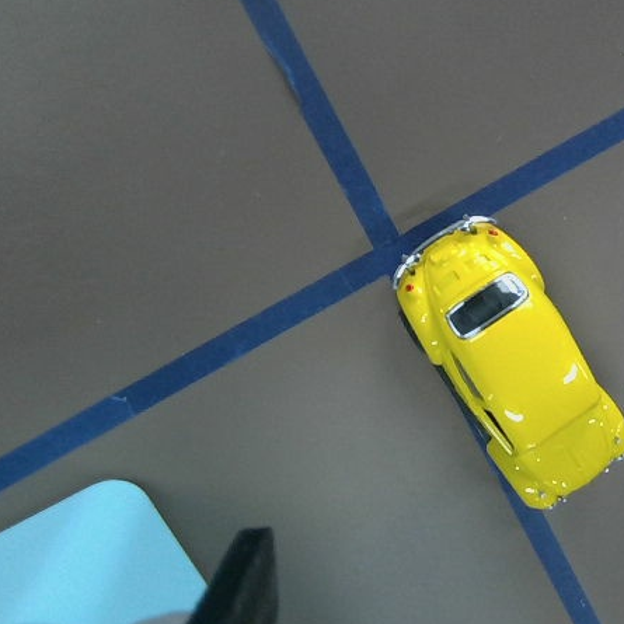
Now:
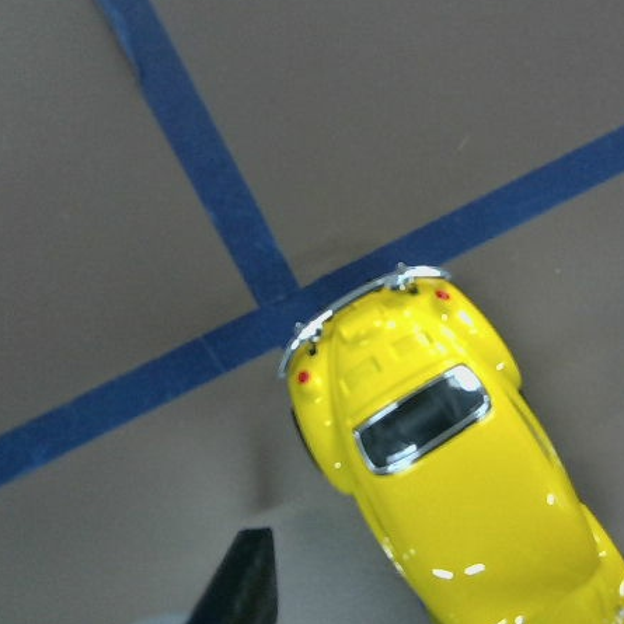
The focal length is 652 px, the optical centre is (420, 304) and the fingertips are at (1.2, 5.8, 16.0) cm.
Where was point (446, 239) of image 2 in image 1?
[492, 199]
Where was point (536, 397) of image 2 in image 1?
[555, 300]
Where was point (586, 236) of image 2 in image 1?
[582, 194]
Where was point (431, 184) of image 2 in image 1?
[481, 164]
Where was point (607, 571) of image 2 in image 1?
[609, 417]
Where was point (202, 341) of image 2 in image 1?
[339, 272]
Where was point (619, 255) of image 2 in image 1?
[604, 207]
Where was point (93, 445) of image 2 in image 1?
[272, 342]
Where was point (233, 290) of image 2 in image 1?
[358, 238]
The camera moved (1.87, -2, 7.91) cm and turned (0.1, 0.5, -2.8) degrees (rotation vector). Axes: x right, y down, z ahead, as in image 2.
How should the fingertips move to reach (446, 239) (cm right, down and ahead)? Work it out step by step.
Match in image 1: (492, 199)
Lens distortion: small
Corrected for the turn = (492, 199) rotated by (-0.1, -0.5, 2.8) degrees = (491, 204)
Disparity in x = 491 − 446 = 45 px
Pixels from centre = 491 − 420 = 71 px
Depth = (focal length × move right − pixels from centre × move ahead) ÷ disparity = (652 × 1.87 − 71 × 7.91) ÷ 45 = (1219.24 − 561.61) ÷ 45 = 657.63 ÷ 45 = 14.6 cm
Right of the camera = (x − centre x) × depth ÷ focal length = (446 − 420) × 14.6 ÷ 652 = 0.6 cm
Down from the camera = (y − centre y) × depth ÷ focal length = (239 − 304) × 14.6 ÷ 652 = -1.5 cm
From the fingertips = (right, down, depth) − fingertips = (0.6, -1.5, 14.6) − (1.2, 5.8, 16.0) = (-0.6, -7.3, -1.4) cm
Is that point where the fingertips would close? no
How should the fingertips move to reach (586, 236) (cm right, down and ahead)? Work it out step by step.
Match in image 1: (582, 194)
Lens distortion: small
Corrected for the turn = (582, 194) rotated by (-0.1, -0.5, 2.8) degrees = (581, 203)
Disparity in y = 203 − 236 = -33 px
Pixels from centre = 203 − 304 = -101 px
Depth = (focal length × move down − pixels from centre × move ahead) ÷ disparity = (652 × (-2) − (-101) × 7.91) ÷ (-33) = (-1304 − (-798.91)) ÷ (-33) = -505.09 ÷ (-33) = 15.3 cm
Right of the camera = (x − centre x) × depth ÷ focal length = (586 − 420) × 15.3 ÷ 652 = 3.9 cm
Down from the camera = (y − centre y) × depth ÷ focal length = (236 − 304) × 15.3 ÷ 652 = -1.6 cm
From the fingertips = (right, down, depth) − fingertips = (3.9, -1.6, 15.3) − (1.2, 5.8, 16.0) = (2.7, -7.4, -0.7) cm
Is that point where the fingertips would close? no
